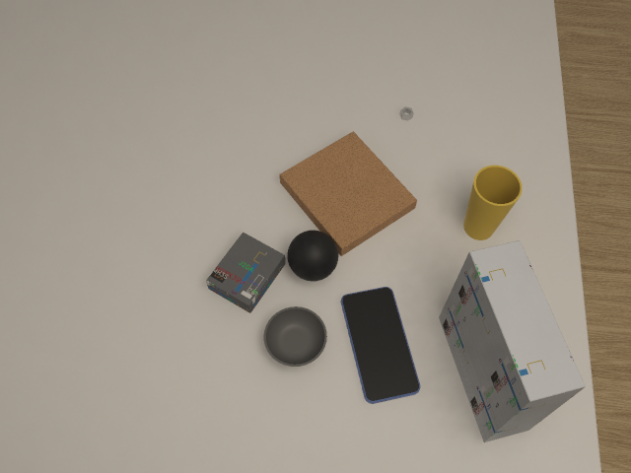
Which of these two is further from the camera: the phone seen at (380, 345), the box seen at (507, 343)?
The phone
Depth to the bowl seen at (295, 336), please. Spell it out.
Ninety centimetres
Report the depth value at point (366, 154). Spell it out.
One hundred two centimetres
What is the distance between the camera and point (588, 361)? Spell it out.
Eighty-nine centimetres
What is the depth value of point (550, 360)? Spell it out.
Sixty-nine centimetres
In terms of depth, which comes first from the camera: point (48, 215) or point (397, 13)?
Point (48, 215)
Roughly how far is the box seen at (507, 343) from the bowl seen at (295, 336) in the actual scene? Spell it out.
Thirty-one centimetres
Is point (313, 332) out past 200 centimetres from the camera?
No
